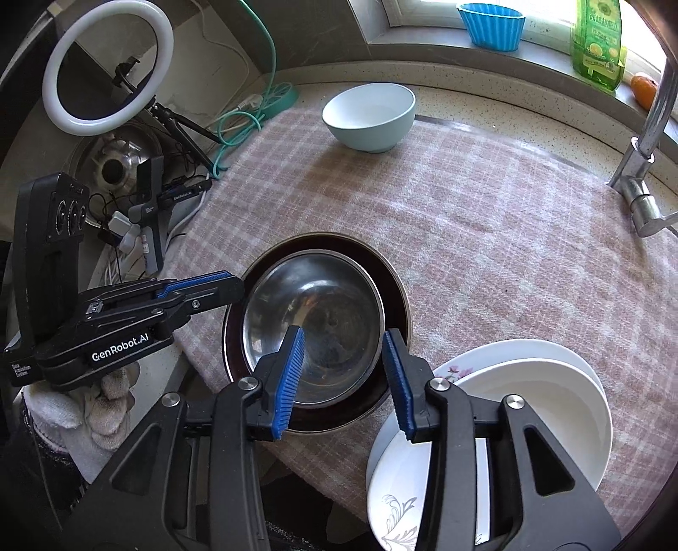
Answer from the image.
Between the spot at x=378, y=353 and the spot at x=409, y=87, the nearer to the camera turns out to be the spot at x=378, y=353.
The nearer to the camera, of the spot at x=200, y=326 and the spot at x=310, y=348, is the spot at x=310, y=348.
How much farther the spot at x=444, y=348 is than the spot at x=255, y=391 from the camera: 12 cm.
